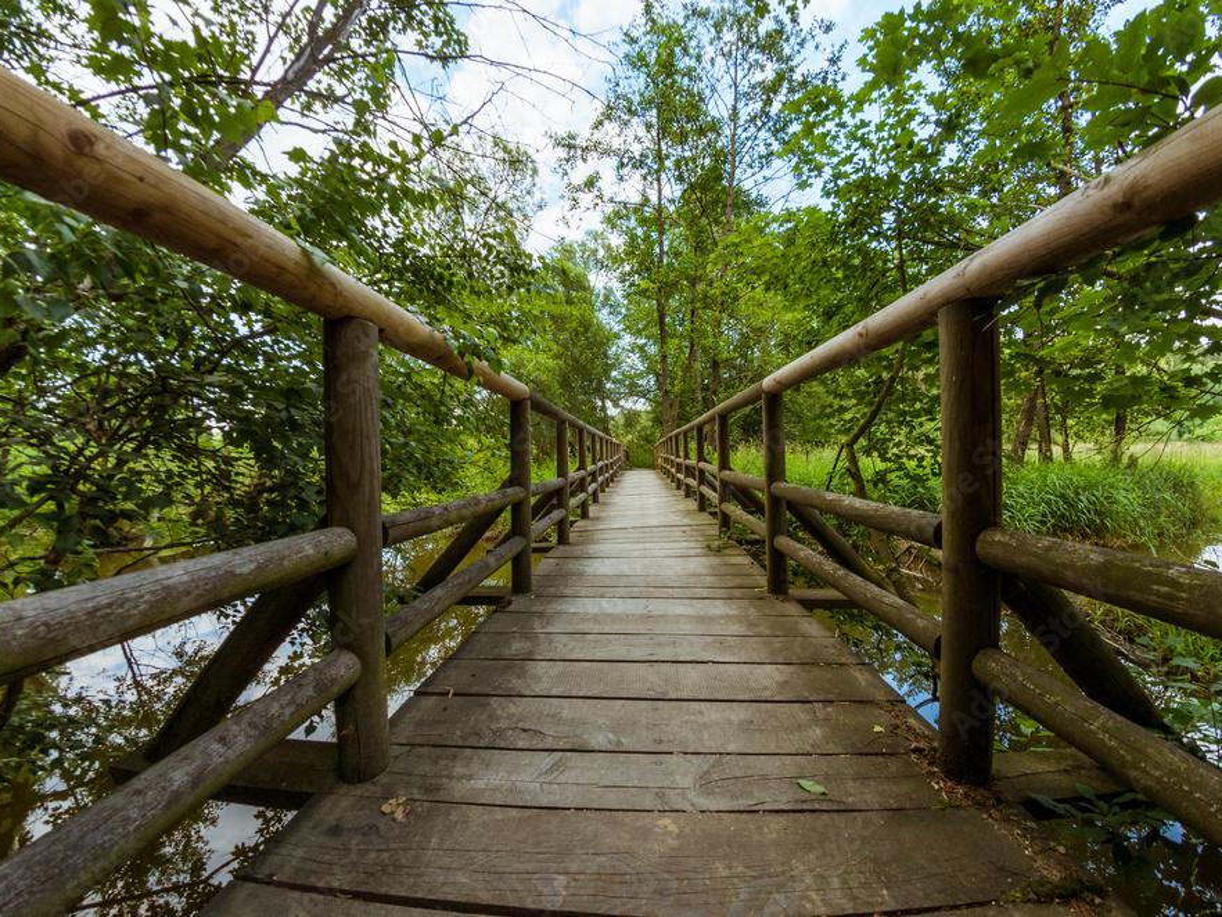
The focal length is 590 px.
Can you tell me whether the wooden plank @ (650, 781) or point (284, 428) is closer to the camera? Answer: wooden plank @ (650, 781)
The log railing post @ (963, 532): less than 57 centimeters from camera? Answer: No
Depth to point (136, 317), please. Measure in cm. Number only. Answer: 150
Camera-to-point (250, 514) range, in cm? Number only. Answer: 165
